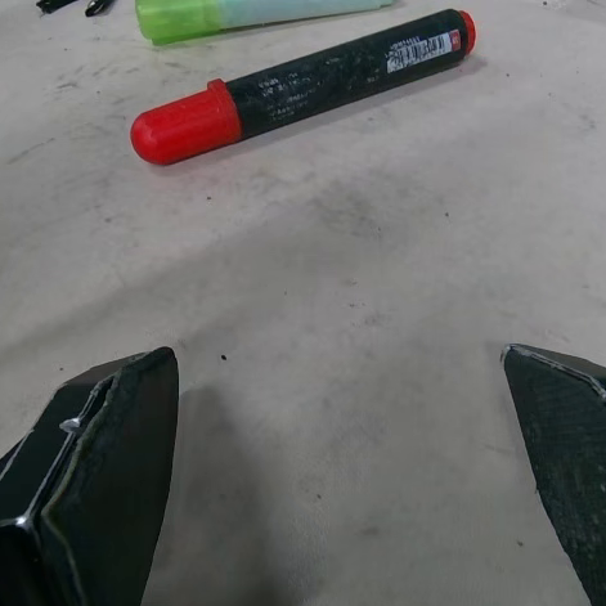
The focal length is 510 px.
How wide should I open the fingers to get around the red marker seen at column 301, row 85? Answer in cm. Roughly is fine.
Around 2 cm.
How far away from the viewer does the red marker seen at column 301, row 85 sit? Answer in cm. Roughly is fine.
Around 17 cm.
